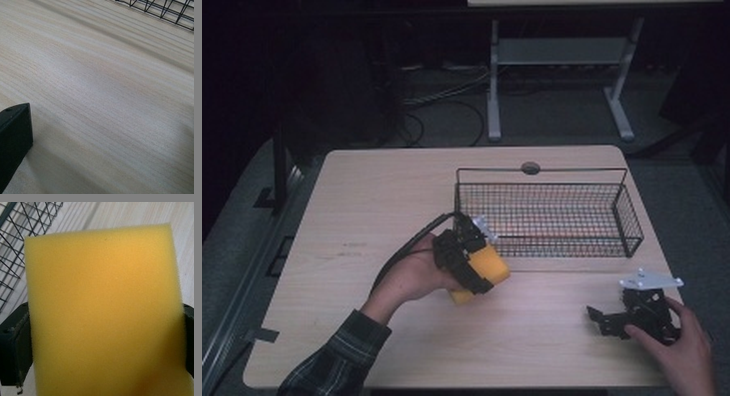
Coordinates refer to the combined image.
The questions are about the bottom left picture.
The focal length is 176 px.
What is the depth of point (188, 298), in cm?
19.1
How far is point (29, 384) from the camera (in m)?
0.167
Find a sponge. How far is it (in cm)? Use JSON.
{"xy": [102, 311], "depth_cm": 7.6}
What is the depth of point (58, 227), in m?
0.191
